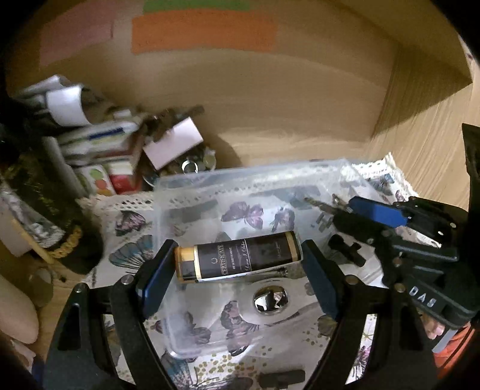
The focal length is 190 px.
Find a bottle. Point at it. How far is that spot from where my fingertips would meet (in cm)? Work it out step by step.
Where the fingertips would meet: at (239, 242), depth ≈ 13.1 cm
Bottle: at (254, 255), depth ≈ 10.5 cm
Ahead = object depth - fingertip depth = 10.5 - 13.1 = -2.6 cm
Right of the fingertips ≈ 0.9 cm
Down from the fingertips ≈ 0.1 cm
Straight-line distance = √(ahead² + right² + down²) = √((-2.6)² + 0.9² + 0.1²) = 2.8 cm
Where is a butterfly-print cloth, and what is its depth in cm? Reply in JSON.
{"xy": [125, 218], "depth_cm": 19.9}
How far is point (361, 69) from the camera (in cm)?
24.8
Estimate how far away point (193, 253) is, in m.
0.102
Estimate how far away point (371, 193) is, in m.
0.199
